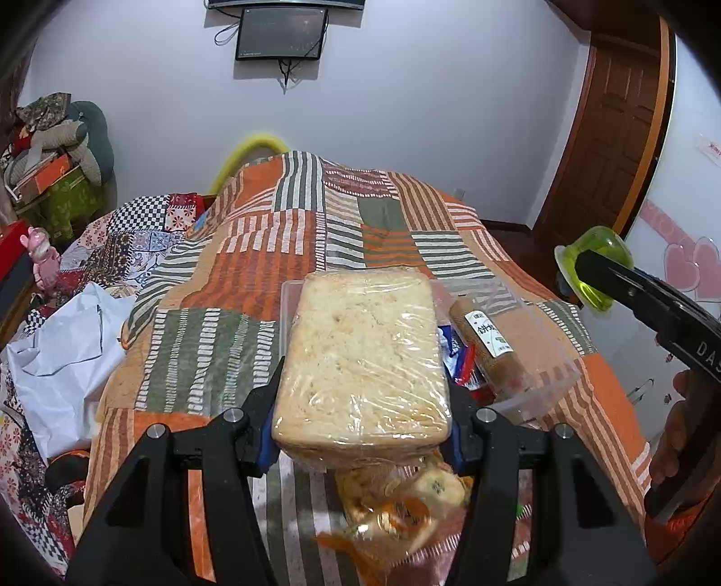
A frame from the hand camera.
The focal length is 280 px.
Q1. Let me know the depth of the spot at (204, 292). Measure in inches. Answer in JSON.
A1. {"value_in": 13}

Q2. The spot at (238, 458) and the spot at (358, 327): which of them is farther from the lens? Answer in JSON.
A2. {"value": "spot at (358, 327)"}

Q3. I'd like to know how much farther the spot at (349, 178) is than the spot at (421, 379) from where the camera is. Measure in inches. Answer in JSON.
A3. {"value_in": 22}

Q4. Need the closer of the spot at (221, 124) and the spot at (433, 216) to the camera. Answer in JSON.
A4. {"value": "spot at (433, 216)"}

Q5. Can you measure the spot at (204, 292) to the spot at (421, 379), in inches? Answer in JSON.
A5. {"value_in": 13}

